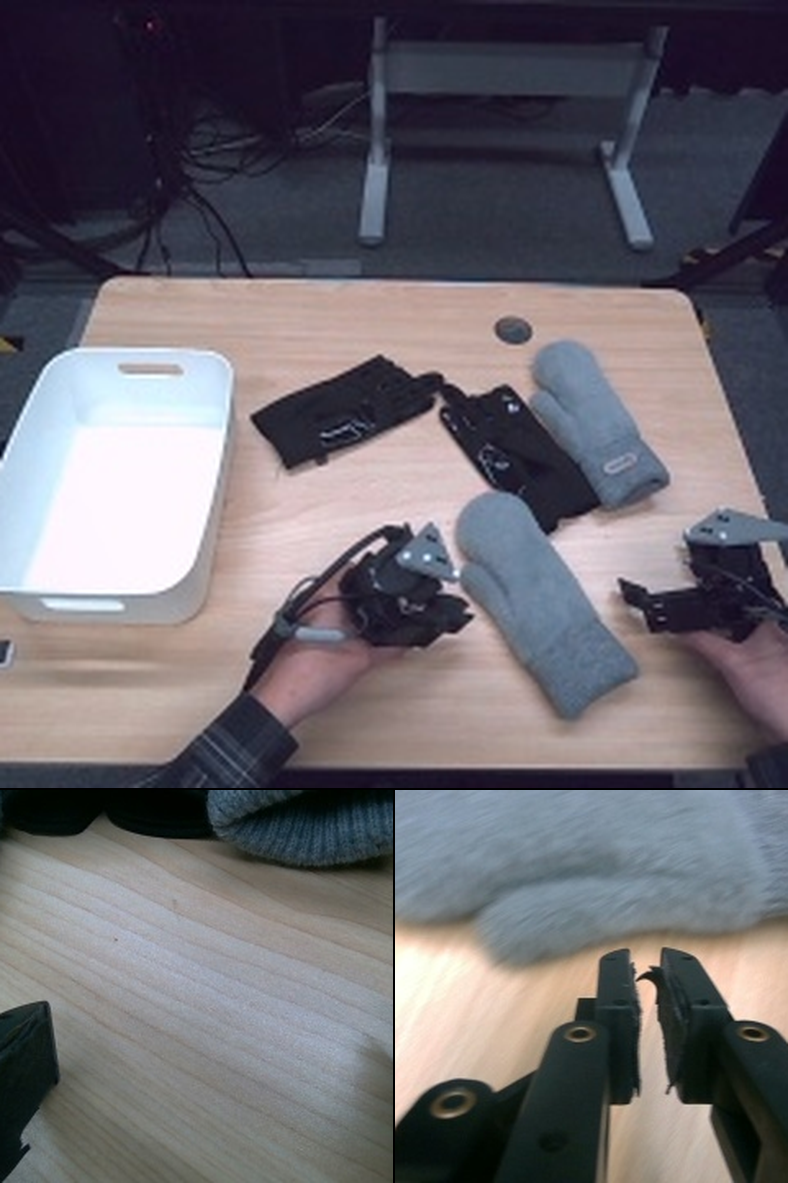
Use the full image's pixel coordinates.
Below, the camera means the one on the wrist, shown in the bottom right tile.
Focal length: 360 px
Which of pixel (476, 1031) and pixel (744, 949) is at the front, depth-wise? Answer in JSON.
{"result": "pixel (476, 1031)"}
Tell me how far into the scene pixel (762, 853) sits, measured from the camera. Answer in inches. Answer in JSON.
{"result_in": 5.8}
Find the distance between the mitten located at (601, 858) and the camera. Answer in inches. Answer in JSON.
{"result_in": 5.5}
does pixel (525, 846) exceed 8 inches in distance from the camera
Answer in JSON.
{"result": false}
Tell me how far into the scene pixel (619, 841) sits, measured from the camera. Answer in inches. Answer in JSON.
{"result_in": 5.5}
distance from camera to pixel (466, 938) (inches)? Answer in JSON.
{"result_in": 5.7}
Looking at this photo, what's the depth of pixel (571, 963) (inches)? Answer in JSON.
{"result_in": 5.7}
